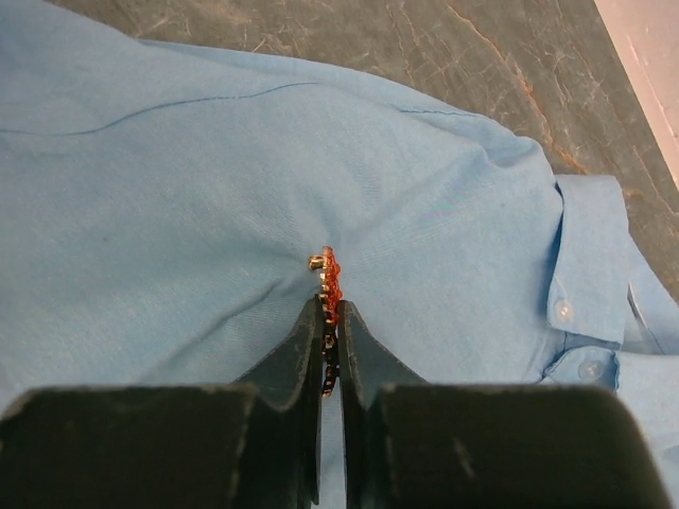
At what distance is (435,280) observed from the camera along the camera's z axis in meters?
0.189

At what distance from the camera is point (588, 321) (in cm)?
20.4

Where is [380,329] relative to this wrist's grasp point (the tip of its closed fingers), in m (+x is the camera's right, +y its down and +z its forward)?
(0.020, 0.010, 0.027)

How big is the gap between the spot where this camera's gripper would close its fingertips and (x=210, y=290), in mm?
45

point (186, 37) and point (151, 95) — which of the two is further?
point (186, 37)

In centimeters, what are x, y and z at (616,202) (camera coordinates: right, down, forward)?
(15.5, -3.0, 22.9)

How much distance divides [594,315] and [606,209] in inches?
2.41

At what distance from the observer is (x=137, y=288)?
14.1 cm

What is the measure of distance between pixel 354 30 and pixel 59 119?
148mm

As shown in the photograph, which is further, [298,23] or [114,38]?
[298,23]

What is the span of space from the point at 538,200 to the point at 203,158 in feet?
0.534

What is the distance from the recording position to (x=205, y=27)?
183 millimetres

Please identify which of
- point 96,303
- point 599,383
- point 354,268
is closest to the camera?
point 96,303

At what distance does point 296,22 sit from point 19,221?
150 millimetres

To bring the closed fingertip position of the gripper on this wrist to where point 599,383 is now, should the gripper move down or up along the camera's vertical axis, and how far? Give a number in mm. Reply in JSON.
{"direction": "down", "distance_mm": 42}

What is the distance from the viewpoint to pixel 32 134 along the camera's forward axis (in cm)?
13.5

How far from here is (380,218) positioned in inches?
7.07

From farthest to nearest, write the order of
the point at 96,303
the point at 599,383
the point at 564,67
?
the point at 564,67 > the point at 599,383 > the point at 96,303

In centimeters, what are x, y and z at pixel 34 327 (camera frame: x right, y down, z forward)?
(-9.5, 2.2, 12.9)

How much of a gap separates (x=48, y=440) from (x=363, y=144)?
164 mm

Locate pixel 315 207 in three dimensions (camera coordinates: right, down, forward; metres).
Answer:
(-0.009, -0.020, 0.168)

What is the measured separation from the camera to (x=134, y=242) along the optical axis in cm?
14.1

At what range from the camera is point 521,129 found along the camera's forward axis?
0.824 feet

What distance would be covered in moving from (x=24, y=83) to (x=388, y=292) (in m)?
0.153

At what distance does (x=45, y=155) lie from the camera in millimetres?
135

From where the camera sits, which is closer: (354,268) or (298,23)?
(354,268)

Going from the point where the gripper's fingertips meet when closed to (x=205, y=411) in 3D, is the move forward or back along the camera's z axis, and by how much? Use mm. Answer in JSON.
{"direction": "back", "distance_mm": 116}
